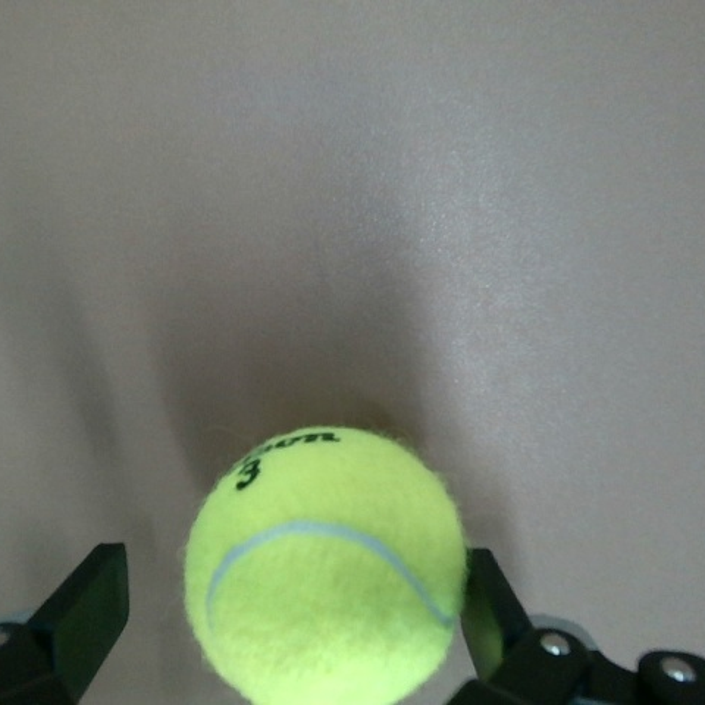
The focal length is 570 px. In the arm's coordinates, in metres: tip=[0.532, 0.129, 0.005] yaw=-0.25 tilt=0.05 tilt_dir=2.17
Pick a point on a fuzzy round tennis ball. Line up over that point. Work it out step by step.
Fuzzy round tennis ball: at (326, 563)
Where the gripper would land: (299, 561)
Error right in the picture ≈ 0.010 m
Error up in the picture ≈ 0.020 m
Picture right, in the arm's axes = (cos(yaw), sin(yaw)) = (cos(-0.25), sin(-0.25)) = (0.969, -0.247)
Picture up, in the arm's axes = (-sin(yaw), cos(yaw)) = (0.247, 0.969)
Move = error right × picture right + error up × picture up = 0.010 × (0.969, -0.247) + 0.020 × (0.247, 0.969) = (0.015, 0.017) m
New position = tip + move = (0.532, 0.129) + (0.015, 0.017) = (0.547, 0.146) m
Length of the move = √(0.015² + 0.017²) = 0.023 m
Lined up before moving (within 0.02 m)? 0.023 ≥ 0.02, so no
